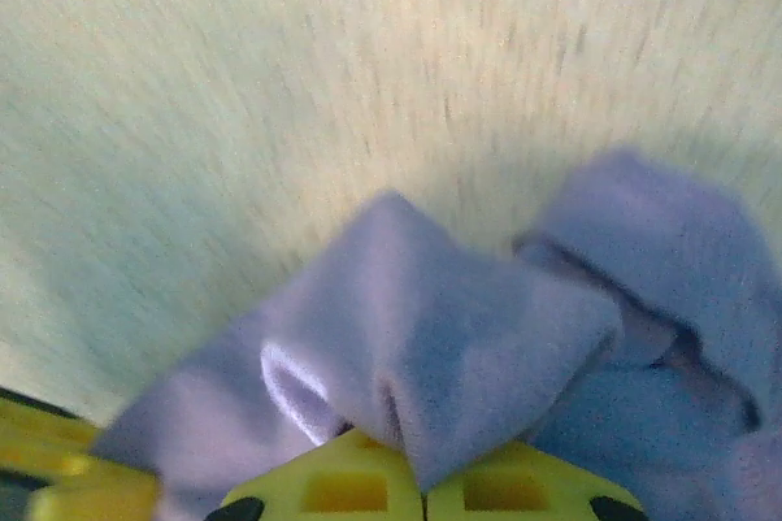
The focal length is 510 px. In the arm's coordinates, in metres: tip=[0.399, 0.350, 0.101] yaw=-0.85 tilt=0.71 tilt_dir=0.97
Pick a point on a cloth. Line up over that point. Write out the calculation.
Cloth: at (630, 346)
Where the gripper would land: (477, 406)
Gap right in the image: about 0.048 m
Gap up in the image: about 0.019 m
Image right, in the arm's axes = (cos(yaw), sin(yaw)) = (cos(-0.85), sin(-0.85)) = (0.660, -0.751)
Image up, in the arm's axes = (-sin(yaw), cos(yaw)) = (0.751, 0.660)
Move = gap right * image right + gap up * image up = 0.048 * (0.660, -0.751) + 0.019 * (0.751, 0.660) = (0.046, -0.024) m
Target = tip + move = (0.399, 0.350) + (0.046, -0.024) = (0.445, 0.326) m
Length of the move = sqrt(0.046^2 + (-0.024)^2) = 0.052 m
Lined up before moving (within 0.02 m)? 0.052 >= 0.02, so no
